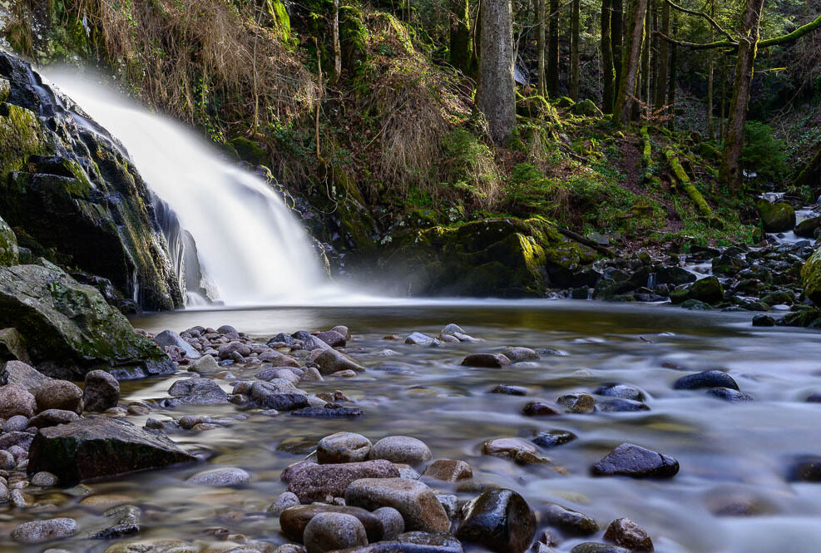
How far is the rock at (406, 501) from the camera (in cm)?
184.2
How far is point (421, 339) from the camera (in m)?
5.611
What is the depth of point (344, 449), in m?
2.373
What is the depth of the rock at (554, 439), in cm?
271.1
